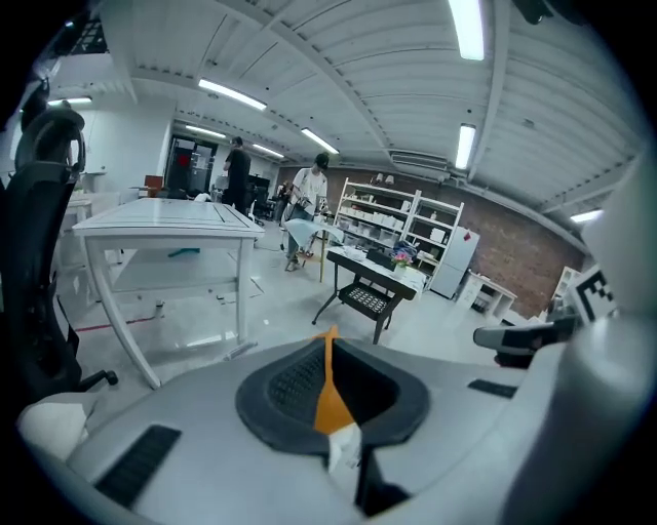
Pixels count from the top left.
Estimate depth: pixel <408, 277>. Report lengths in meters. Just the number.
0.976

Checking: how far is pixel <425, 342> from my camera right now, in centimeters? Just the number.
135.8

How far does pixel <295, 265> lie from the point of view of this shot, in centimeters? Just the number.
230.7

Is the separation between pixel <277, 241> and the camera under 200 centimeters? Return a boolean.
false

